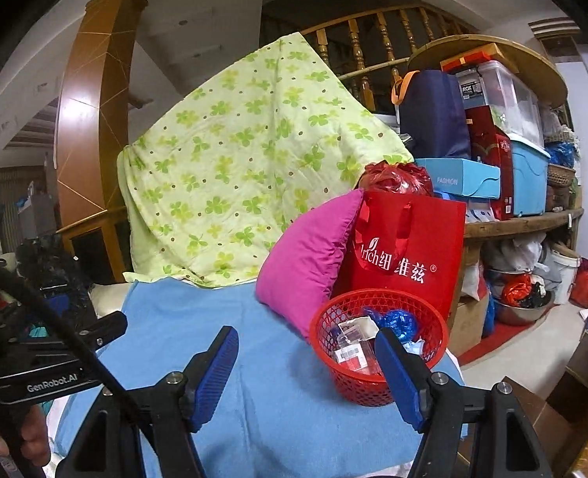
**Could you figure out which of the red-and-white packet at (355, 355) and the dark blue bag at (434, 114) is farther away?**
That's the dark blue bag.

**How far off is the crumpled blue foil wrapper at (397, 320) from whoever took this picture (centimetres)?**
39.7 cm from the camera.

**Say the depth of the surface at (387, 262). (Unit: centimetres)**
I'd estimate 50.3 cm.

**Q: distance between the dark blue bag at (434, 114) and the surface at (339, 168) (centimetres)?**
Somewhere around 40.9 cm.

